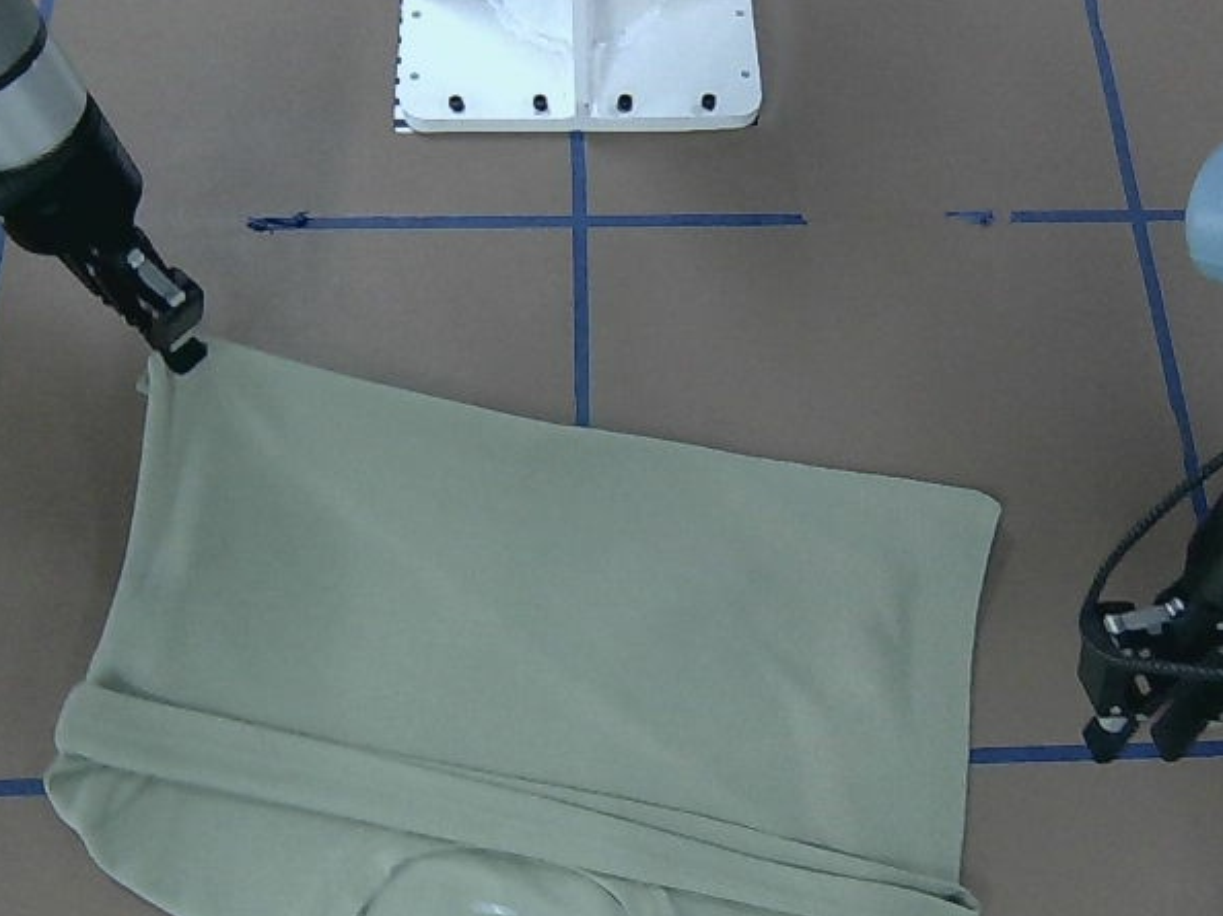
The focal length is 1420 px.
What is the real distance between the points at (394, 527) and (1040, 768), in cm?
42.0
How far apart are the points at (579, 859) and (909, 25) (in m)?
0.687
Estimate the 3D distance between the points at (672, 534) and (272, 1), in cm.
53.9
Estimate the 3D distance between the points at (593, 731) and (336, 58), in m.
0.565
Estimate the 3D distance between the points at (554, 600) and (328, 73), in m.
0.460
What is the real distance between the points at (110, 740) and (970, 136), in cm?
72.2
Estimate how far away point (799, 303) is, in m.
0.975
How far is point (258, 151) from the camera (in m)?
1.014
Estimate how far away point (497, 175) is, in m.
1.012
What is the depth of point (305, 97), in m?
1.032
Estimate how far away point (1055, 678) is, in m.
0.873
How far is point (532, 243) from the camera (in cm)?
98.9
